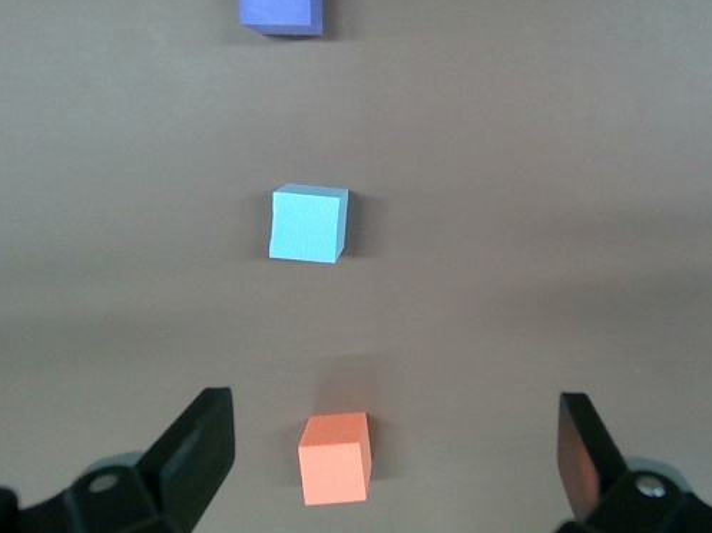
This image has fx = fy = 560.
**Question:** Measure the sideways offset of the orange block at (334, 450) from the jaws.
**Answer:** 8.7 cm to the left

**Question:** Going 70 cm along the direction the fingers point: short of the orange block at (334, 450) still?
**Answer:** nope

